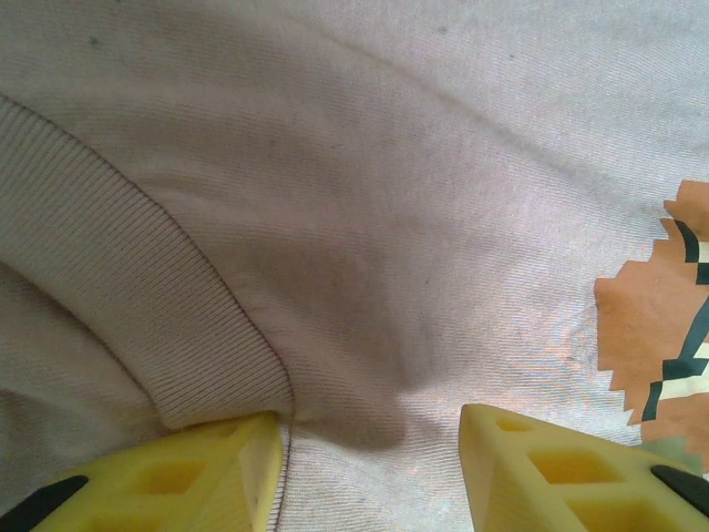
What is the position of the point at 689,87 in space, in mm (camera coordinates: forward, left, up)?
(138, -107, 58)

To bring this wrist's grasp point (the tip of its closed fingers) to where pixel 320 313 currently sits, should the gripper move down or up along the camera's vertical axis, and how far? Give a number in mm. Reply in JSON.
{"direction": "up", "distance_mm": 24}

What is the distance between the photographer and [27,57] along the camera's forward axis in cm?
7.2

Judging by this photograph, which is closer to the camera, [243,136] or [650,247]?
[243,136]

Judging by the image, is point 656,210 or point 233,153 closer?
point 233,153

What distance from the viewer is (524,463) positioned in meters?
0.065

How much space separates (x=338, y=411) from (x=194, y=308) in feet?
0.130

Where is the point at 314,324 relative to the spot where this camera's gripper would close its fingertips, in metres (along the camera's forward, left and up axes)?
(0.003, 0.012, 0.022)

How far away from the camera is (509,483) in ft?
0.212

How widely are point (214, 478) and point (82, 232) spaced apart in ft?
0.162

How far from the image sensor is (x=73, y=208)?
3.03 inches

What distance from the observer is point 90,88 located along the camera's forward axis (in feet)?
0.250

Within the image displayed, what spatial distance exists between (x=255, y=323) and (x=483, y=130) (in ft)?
0.240

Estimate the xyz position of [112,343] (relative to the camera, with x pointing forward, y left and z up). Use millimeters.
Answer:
(81, 47, -14)

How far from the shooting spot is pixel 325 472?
0.102 meters

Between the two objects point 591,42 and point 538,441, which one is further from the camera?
point 591,42

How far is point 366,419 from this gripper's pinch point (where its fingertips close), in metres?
0.009

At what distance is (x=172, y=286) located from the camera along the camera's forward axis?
0.275 feet

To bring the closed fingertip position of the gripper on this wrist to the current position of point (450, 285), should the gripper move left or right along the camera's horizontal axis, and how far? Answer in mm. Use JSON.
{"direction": "right", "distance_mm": 22}

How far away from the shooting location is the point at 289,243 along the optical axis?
93 millimetres

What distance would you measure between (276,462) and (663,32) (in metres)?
0.164

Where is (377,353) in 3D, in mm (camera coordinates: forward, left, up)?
(104, -5, -21)

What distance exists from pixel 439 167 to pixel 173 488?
86mm

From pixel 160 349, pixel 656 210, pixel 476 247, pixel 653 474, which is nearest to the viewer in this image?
pixel 653 474

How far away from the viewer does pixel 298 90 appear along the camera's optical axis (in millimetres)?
90

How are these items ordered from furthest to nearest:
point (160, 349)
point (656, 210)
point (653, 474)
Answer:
point (656, 210) → point (160, 349) → point (653, 474)

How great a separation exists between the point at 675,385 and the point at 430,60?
0.138m
